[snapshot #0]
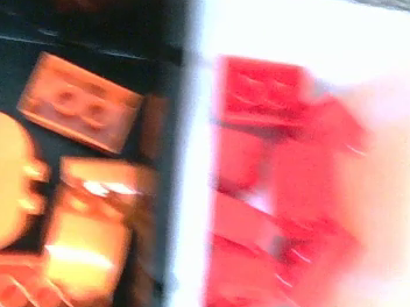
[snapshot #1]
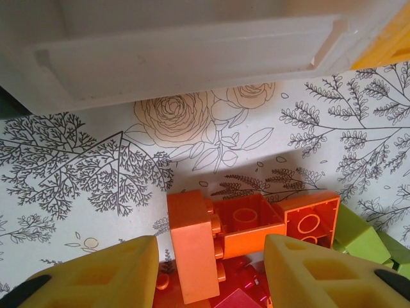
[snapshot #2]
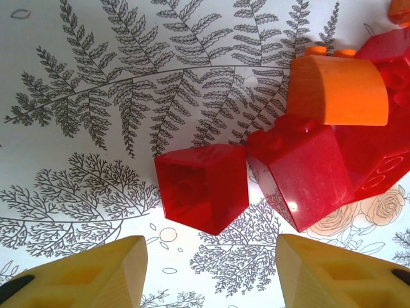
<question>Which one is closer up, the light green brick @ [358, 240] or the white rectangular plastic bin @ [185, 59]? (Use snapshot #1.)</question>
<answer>the white rectangular plastic bin</answer>
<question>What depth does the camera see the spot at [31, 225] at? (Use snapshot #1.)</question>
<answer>0.131 m</answer>
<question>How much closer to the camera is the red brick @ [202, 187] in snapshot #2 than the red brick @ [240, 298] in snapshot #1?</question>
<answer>0.029 m</answer>
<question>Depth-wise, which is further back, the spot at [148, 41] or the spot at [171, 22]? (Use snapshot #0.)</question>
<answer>the spot at [148, 41]</answer>
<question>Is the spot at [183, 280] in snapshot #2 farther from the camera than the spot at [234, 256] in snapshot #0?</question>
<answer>no</answer>
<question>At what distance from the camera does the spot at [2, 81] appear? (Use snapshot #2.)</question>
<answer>0.099 m</answer>
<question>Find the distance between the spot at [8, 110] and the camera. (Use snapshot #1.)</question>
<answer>0.081 m</answer>
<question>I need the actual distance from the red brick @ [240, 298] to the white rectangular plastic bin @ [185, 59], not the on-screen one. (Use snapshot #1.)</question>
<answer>0.125 m</answer>
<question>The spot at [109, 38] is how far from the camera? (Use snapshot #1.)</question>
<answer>0.069 m</answer>
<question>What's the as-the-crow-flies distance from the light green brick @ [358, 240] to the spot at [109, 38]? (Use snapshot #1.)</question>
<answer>0.154 m</answer>
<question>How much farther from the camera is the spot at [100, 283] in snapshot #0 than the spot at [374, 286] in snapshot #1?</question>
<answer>0.151 m</answer>
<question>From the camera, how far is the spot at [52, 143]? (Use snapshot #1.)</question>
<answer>0.119 m</answer>
